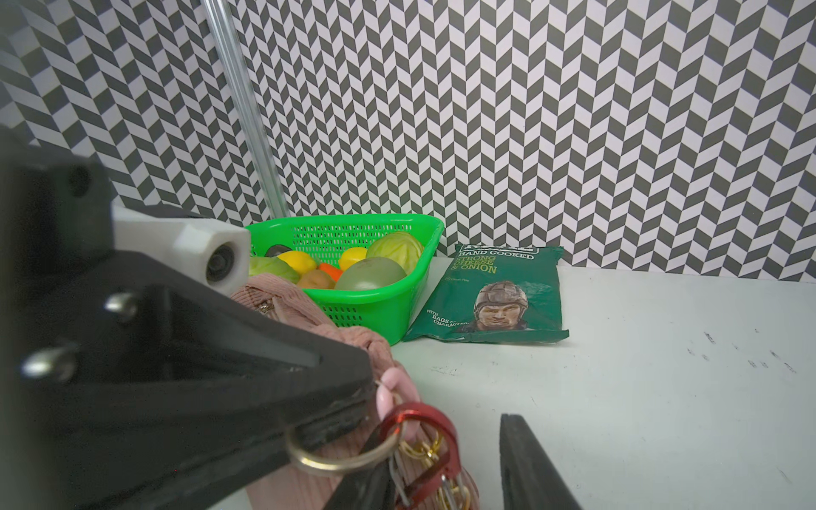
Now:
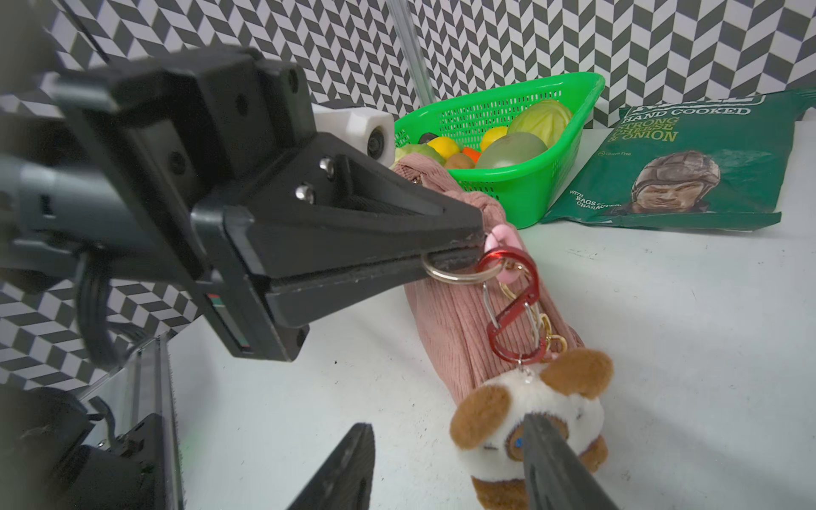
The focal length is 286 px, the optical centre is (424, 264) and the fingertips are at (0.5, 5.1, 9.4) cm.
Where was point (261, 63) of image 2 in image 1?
[22, 150]
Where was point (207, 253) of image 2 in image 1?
out of view
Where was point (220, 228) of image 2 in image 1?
out of view
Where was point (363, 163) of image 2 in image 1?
[196, 297]
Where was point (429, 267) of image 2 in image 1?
[297, 451]
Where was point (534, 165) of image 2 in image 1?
[396, 290]
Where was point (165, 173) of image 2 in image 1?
out of view
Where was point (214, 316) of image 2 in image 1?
out of view
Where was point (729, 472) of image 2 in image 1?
out of view
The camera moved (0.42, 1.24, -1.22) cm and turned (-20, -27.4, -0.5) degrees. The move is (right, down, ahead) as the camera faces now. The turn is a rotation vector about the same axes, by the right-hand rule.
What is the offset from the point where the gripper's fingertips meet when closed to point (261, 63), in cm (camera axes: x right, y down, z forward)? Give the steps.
Same point in image 1: (22, 150)
Lens distortion: small, but non-square pixels can throw off triangulation
Depth ≈ 10.1 cm
Right of the camera ≈ -5.8 cm
Down from the camera ≈ -6.7 cm
From the fingertips = (right, down, depth) − fingertips = (-5.8, -6.7, 10.1) − (0.5, 5.1, 9.4) = (-6.3, -11.8, 0.7) cm
Would the fingertips close on that exact spot? no
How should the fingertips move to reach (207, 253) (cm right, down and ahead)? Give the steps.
Same point in image 1: out of view, so can't triangulate
Depth ≈ 8.8 cm
Right of the camera = (x − centre x) × depth / focal length = (207 − 424) × 8.8 / 286 = -6.7 cm
Down from the camera = (y − centre y) × depth / focal length = (253 − 264) × 8.8 / 286 = -0.3 cm
From the fingertips = (right, down, depth) − fingertips = (-6.7, -0.3, 8.8) − (0.5, 5.1, 9.4) = (-7.2, -5.4, -0.6) cm
Would the fingertips close on that exact spot? no
